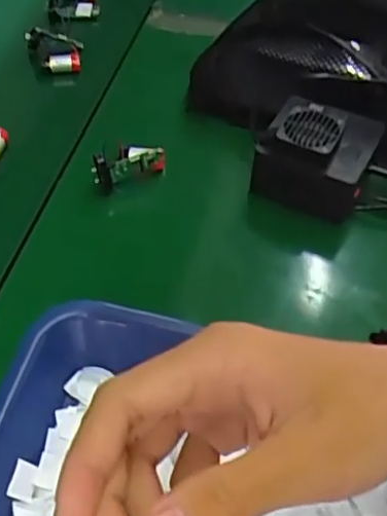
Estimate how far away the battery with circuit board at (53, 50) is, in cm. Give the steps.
Edges: (26, 42), (81, 59)
Physical size: about 5.4 cm
Size in pixels = sqrt((81 - 26)^2 + (59 - 42)^2) = 58 px
Focal length: about 620 px
Distance = focal length * physical size / size in pixels = 620 * 5.4 / 58 = 57.7 cm
